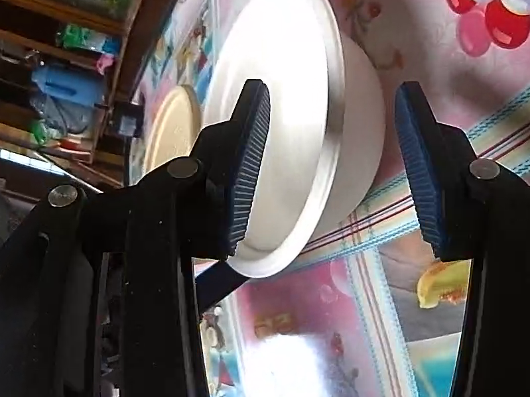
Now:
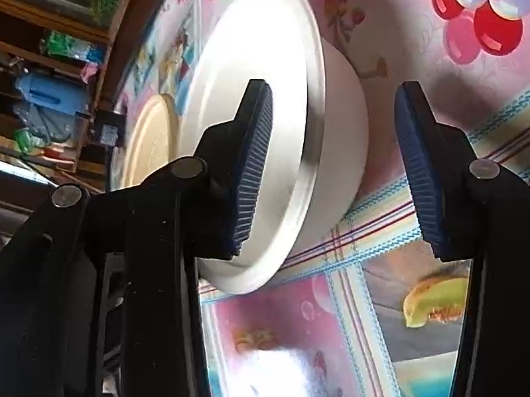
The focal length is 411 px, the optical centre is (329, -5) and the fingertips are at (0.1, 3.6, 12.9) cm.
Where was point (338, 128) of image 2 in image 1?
[355, 117]
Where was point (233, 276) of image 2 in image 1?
[253, 261]
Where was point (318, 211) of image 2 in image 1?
[338, 195]
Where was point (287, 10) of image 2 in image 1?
[305, 4]
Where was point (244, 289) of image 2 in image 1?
[265, 273]
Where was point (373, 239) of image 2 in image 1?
[389, 224]
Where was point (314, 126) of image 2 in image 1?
[336, 113]
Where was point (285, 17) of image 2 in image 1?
[303, 11]
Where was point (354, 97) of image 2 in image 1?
[371, 87]
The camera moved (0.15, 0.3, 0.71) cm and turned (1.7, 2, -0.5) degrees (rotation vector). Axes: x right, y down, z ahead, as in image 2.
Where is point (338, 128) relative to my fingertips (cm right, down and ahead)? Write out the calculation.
In image 1: (355, 117)
Lens distortion: small
Without the rotation = (355, 117) rotated by (-1.7, -2, 0.5) degrees = (340, 130)
Disparity in x = 340 − 338 = 2 px, too small to triangulate
Estimated depth ≈ 13.6 cm
Right of the camera ≈ 0.3 cm
Down from the camera ≈ 4.6 cm
From the fingertips = (right, down, depth) − fingertips = (0.3, 4.6, 13.6) − (0.1, 3.6, 12.9) = (0.2, 1.0, 0.7) cm
Would closing now pinch that exact spot? maybe
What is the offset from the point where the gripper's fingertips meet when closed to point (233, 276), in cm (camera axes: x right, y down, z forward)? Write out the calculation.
In image 1: (253, 261)
Lens distortion: too large to triangulate
Estimated depth ≈ 12.0 cm
Right of the camera ≈ -3.5 cm
Down from the camera ≈ 10.2 cm
From the fingertips = (right, down, depth) − fingertips = (-3.5, 10.2, 12.0) − (0.1, 3.6, 12.9) = (-3.6, 6.6, -0.9) cm
Would closing now pinch that exact spot? no
